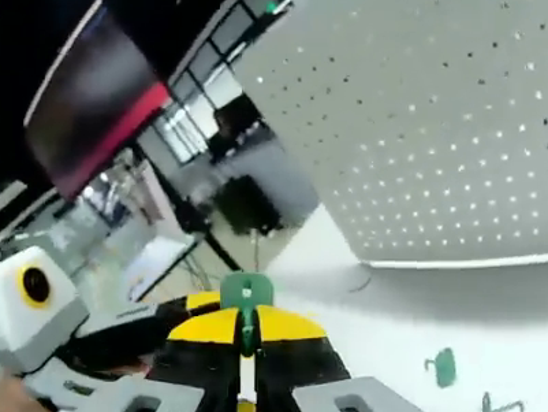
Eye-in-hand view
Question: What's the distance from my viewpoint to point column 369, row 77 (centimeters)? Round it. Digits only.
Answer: 25

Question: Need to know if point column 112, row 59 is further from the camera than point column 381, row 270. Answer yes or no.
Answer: Yes.

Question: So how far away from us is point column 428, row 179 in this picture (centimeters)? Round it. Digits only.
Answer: 29

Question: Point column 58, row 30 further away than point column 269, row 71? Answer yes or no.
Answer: Yes.

